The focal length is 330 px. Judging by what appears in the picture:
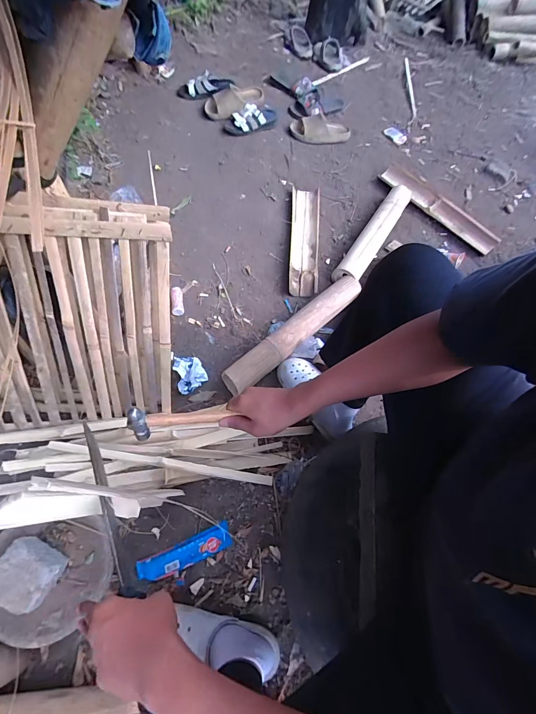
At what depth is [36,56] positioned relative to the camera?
45.6 centimetres

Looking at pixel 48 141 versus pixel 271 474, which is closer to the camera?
pixel 48 141

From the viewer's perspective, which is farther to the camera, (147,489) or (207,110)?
(207,110)

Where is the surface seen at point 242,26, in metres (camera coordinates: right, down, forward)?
(-0.127, -1.667, 1.683)

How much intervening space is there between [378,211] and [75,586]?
4.495ft

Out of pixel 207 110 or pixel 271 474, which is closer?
pixel 271 474

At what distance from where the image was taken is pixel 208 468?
822mm

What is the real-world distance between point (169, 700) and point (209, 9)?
2.385 metres

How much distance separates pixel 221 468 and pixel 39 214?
25.34 inches

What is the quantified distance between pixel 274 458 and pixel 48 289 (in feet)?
2.079

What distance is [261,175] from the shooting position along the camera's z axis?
130.7cm

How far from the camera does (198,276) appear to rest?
3.606ft

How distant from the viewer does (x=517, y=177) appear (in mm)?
1432

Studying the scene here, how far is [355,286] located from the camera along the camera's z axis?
3.433 feet

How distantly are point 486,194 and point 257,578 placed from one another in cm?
161.4

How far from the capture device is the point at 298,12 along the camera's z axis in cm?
179.7

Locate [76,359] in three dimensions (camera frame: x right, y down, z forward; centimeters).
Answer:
(-43.4, 0.6, 75.9)

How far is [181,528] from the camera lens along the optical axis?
77.7cm

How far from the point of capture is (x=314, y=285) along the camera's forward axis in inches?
44.36

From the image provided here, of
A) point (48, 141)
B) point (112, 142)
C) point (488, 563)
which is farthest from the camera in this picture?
point (112, 142)

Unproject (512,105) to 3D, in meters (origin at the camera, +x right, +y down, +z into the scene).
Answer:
(1.238, -1.275, 1.691)

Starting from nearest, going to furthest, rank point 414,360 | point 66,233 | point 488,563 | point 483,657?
point 483,657, point 488,563, point 414,360, point 66,233

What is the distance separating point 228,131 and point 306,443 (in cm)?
123.3
